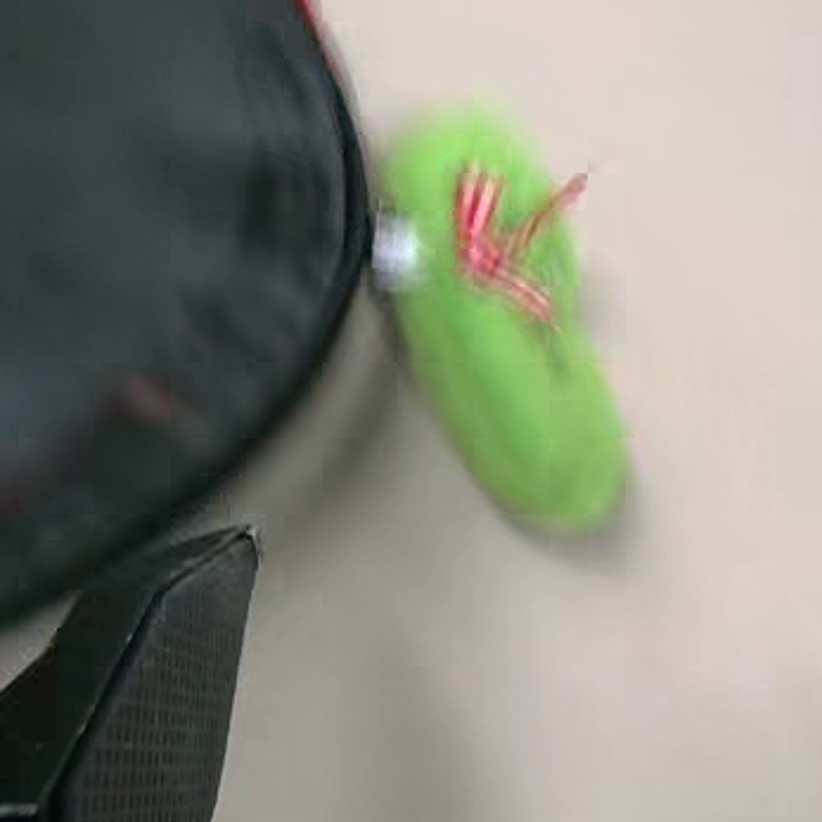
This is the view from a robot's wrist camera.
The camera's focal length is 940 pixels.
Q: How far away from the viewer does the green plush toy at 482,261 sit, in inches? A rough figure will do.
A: around 7 inches
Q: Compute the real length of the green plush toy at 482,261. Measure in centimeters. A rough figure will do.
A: around 9 centimeters
